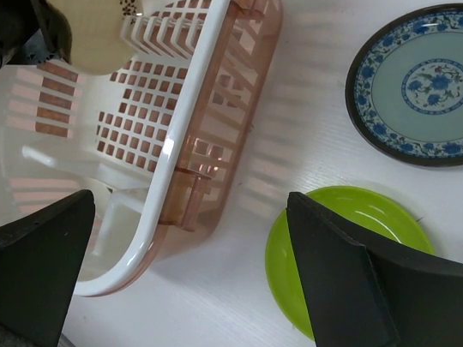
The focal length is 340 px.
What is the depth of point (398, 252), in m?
0.080
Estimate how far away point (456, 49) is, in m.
0.307
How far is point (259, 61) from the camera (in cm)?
36.9
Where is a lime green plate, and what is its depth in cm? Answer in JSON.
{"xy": [367, 208], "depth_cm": 31.8}
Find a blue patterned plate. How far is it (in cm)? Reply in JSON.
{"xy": [406, 92], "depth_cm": 32.2}
